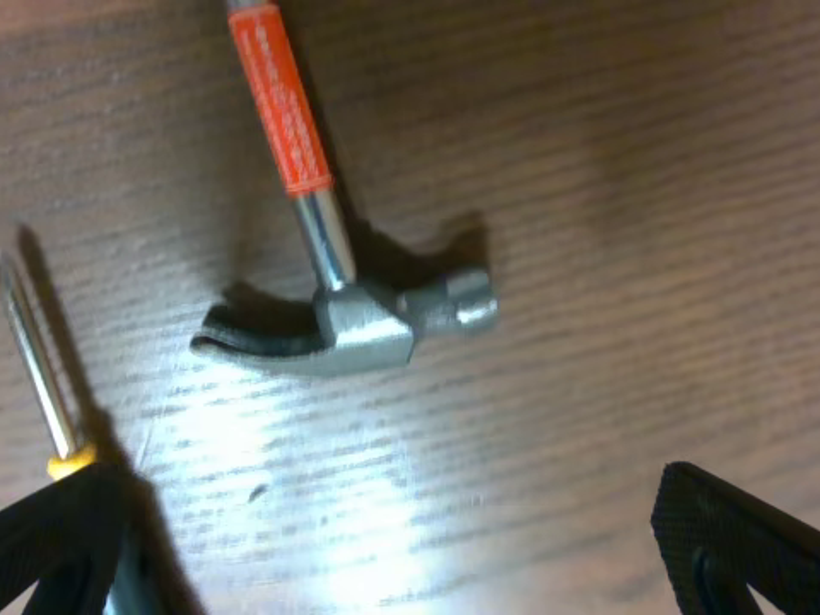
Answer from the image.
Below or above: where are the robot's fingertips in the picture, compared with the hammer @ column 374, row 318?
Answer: below
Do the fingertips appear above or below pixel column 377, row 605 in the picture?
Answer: above
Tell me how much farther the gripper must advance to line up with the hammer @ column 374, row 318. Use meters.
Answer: approximately 0.035 meters
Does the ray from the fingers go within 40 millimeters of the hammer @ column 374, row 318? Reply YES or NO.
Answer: YES
